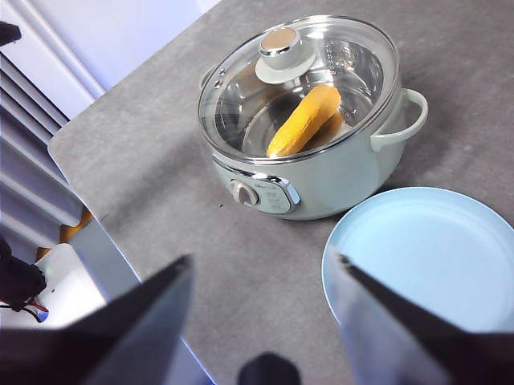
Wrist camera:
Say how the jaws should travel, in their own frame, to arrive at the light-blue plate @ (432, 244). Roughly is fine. right 19 cm, down 13 cm, forward 23 cm
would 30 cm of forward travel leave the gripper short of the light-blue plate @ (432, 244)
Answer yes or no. no
